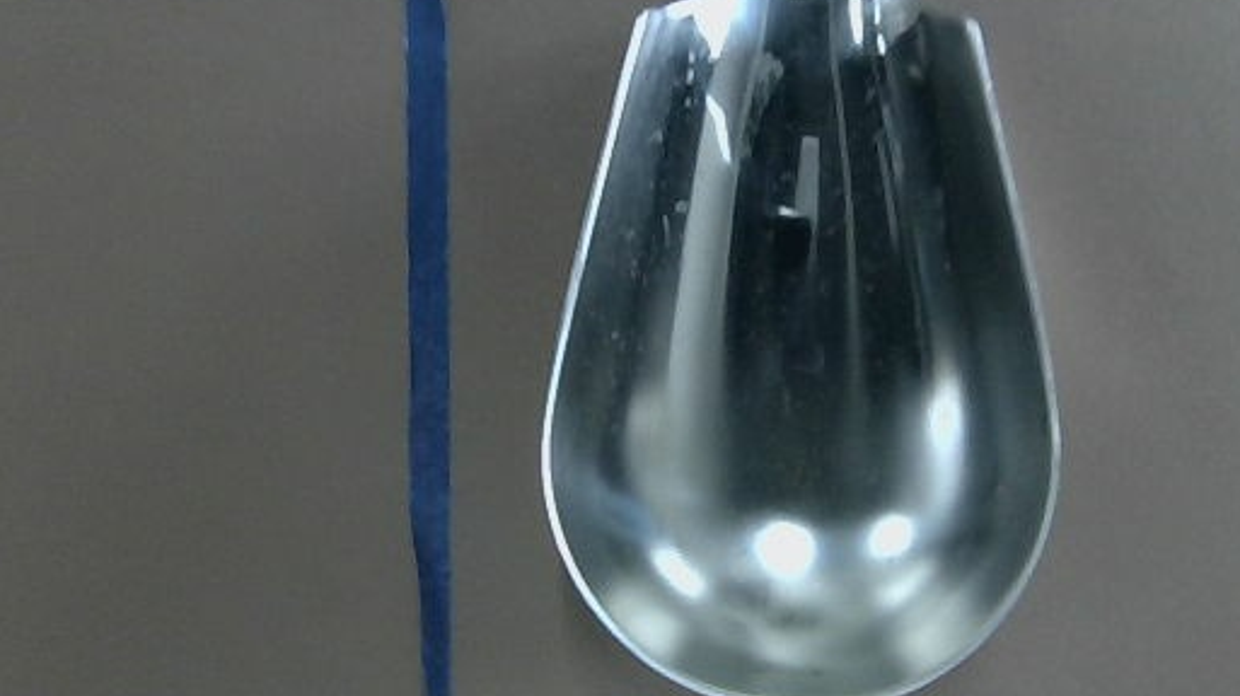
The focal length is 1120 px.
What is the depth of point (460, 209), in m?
0.235
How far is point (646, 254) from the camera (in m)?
0.211
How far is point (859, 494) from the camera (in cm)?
20.6
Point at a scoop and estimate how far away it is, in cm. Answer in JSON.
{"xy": [806, 438], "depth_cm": 20.7}
